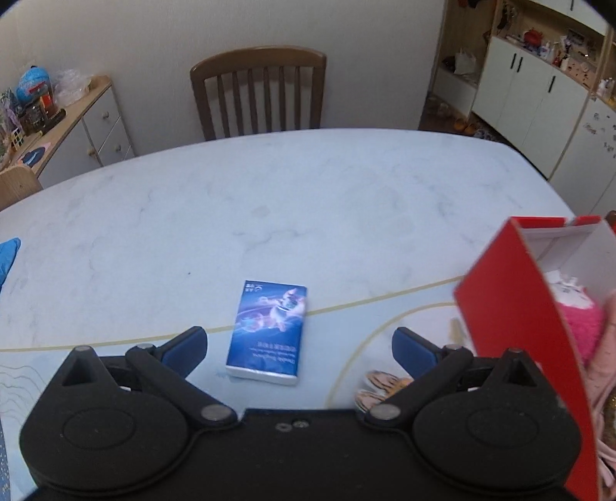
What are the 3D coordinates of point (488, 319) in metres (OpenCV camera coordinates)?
(0.150, 0.046, 0.194)

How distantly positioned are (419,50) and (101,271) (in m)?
1.240

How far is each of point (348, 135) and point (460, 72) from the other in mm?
2556

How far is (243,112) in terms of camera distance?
897mm

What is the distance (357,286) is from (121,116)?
102.4cm

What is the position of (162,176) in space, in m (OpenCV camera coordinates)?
(-0.189, -0.117, 0.344)

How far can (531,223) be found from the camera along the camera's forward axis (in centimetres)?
16.6

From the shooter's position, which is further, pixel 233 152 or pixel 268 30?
pixel 268 30

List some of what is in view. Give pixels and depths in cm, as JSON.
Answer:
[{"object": "small pack", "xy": [270, 328], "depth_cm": 19.9}, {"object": "marble table", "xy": [308, 200], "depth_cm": 31.7}, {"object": "pale marbled counter", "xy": [289, 200], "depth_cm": 31.6}]

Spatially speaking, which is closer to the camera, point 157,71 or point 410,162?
point 410,162

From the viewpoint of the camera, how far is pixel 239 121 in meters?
0.904

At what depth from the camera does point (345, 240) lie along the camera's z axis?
0.284m

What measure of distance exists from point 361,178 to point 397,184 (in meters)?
0.048

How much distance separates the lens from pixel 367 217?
0.303 meters

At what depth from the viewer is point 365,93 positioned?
976 millimetres

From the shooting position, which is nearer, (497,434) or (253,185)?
(497,434)

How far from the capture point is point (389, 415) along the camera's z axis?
5.8 centimetres

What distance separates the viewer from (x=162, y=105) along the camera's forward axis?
0.814 m
